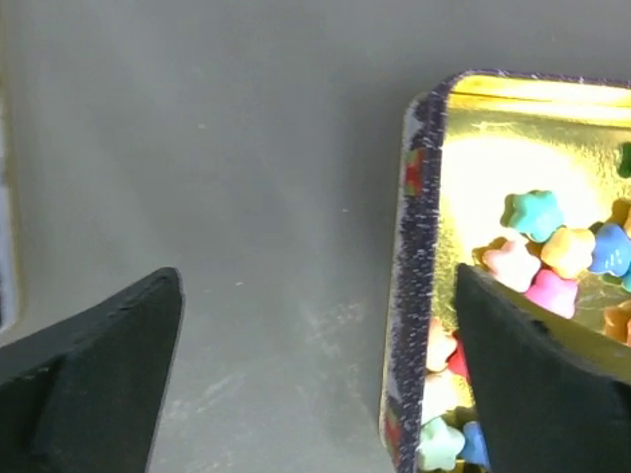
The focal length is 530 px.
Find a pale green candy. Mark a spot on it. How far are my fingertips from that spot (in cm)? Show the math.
Where the fingertips would meet: pixel (315, 280), depth ≈ 14.9 cm
Pale green candy: pixel (441, 442), depth ≈ 22.9 cm
Forward = object depth − fingertip depth = 22.9 − 14.9 = 8.0 cm
Right of the fingertips ≈ 5.6 cm
Down from the fingertips ≈ 8.2 cm
Total distance = √(forward² + right² + down²) = √(8.0² + 5.6² + 8.2²) = 12.8 cm
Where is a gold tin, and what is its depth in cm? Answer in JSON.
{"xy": [491, 137], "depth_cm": 23.3}
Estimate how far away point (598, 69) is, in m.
0.24
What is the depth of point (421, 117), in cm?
20.4
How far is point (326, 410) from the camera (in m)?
0.24
